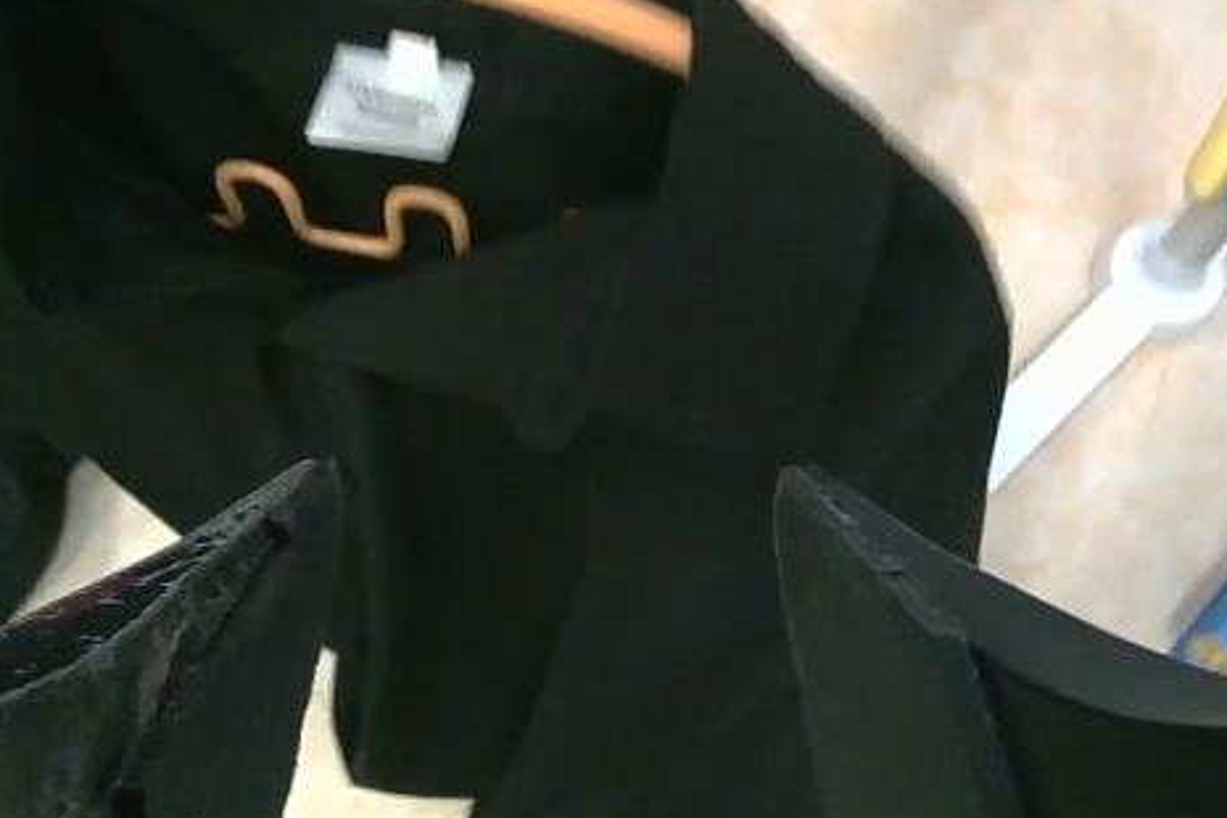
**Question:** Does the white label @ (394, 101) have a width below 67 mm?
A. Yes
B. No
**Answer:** A

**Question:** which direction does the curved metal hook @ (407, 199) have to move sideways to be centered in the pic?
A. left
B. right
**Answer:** B

